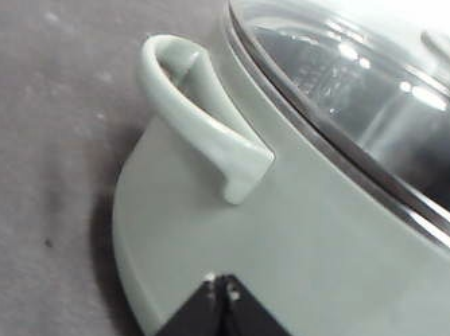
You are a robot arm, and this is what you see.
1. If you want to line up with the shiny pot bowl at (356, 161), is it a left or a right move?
right
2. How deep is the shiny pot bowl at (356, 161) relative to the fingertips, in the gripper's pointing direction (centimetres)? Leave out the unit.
6.4
